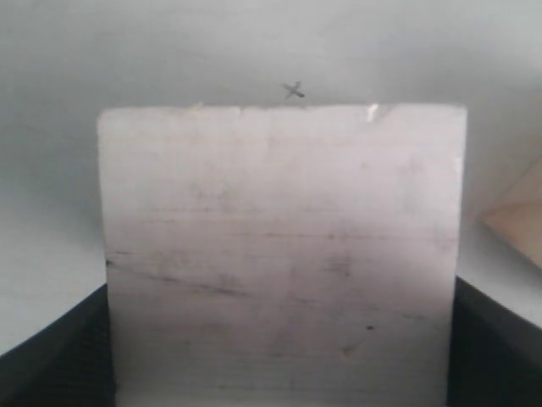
> Which one is deeper in the image, pixel (29,370) or pixel (478,90)?
pixel (478,90)
> Which has the larger distance to the camera, pixel (184,37) or pixel (434,322)?
pixel (184,37)
> Distance between pixel (29,370) and pixel (184,37) please
around 130mm
> i need the depth for pixel (394,224)
around 91mm
> Tell me how far into the scene pixel (434,216) sits, measured from the camera.
around 90mm
